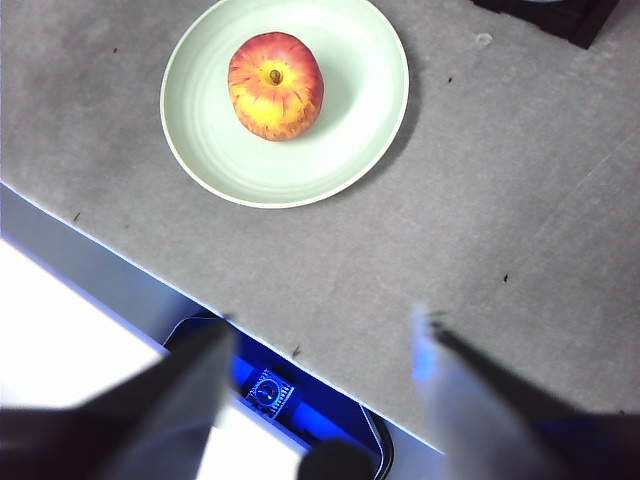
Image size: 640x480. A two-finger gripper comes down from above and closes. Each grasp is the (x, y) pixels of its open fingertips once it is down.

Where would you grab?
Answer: [[224, 118], [334, 72]]

